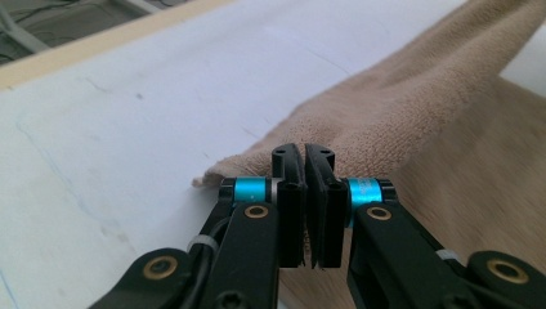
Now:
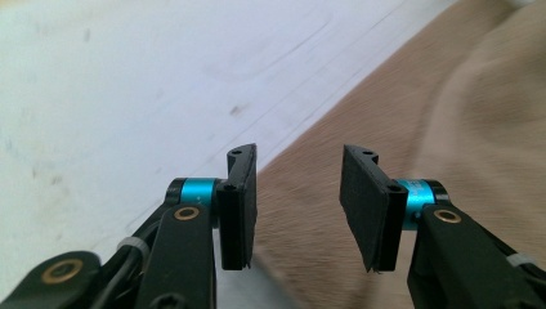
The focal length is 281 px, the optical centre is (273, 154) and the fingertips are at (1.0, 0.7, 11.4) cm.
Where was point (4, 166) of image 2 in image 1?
[77, 223]
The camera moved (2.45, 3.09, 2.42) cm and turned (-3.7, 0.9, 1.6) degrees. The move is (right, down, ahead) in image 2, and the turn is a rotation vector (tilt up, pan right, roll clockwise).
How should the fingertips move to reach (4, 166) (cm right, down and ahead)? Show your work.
Same point in image 1: (77, 223)
Lens distortion: small
Without the rotation = (77, 223) rotated by (3.7, -0.9, -1.6) degrees = (75, 210)
Shift in x = 75 - 4 = 71 px
Pixels from centre = 75 - 273 = -198 px
Depth = (focal length · move right - pixels from centre · move ahead) / shift = (281 · 2.45 - (-198) · 2.42) / 71 = (688.45 - (-479.16)) / 71 = 1167.61 / 71 = 16.4 cm
Right of the camera ≈ -15.9 cm
Down from the camera ≈ 0.7 cm
Offset = (right, down, depth) - fingertips = (-15.9, 0.7, 16.4) - (1.0, 0.7, 11.4) = (-16.9, 0.0, 5.0) cm
Between the fingers? no
